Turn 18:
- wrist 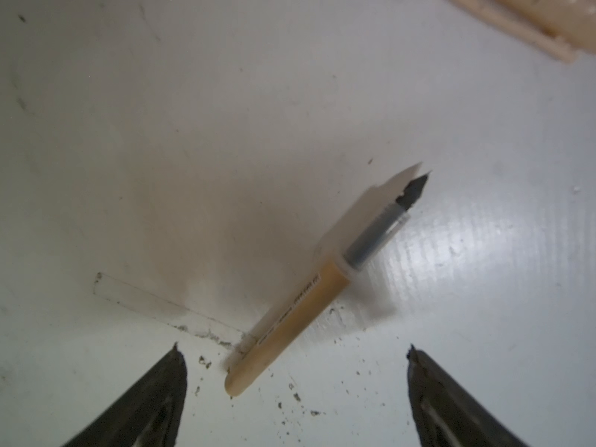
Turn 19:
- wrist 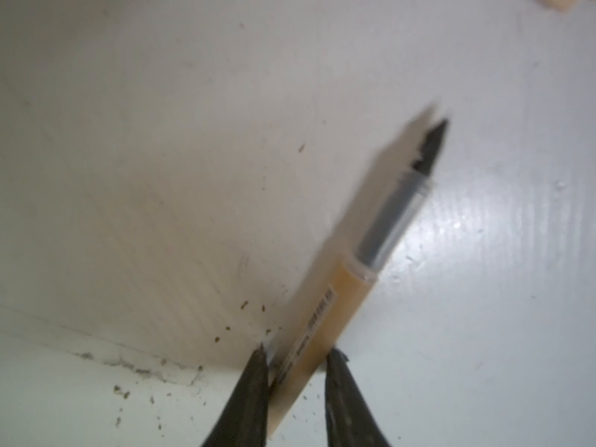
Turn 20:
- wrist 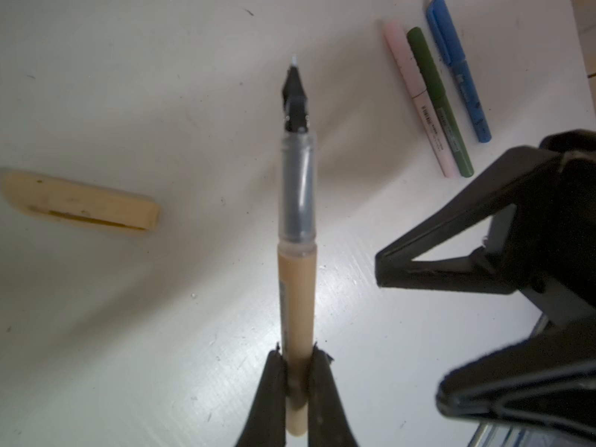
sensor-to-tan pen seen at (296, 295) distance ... 7.2cm
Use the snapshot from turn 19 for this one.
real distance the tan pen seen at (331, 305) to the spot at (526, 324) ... 7.4cm
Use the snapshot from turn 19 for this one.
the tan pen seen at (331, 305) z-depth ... 7.6cm
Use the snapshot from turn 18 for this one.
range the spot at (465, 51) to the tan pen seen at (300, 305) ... 10.1cm
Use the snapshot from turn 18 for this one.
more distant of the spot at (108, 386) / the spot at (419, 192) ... The spot at (108, 386)
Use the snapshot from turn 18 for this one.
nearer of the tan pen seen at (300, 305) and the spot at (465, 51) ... The spot at (465, 51)
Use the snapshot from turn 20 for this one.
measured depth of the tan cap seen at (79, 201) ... 11.3cm
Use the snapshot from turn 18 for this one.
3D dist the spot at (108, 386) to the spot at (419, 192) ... 17.4cm
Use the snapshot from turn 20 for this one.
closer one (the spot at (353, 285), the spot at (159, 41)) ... The spot at (159, 41)
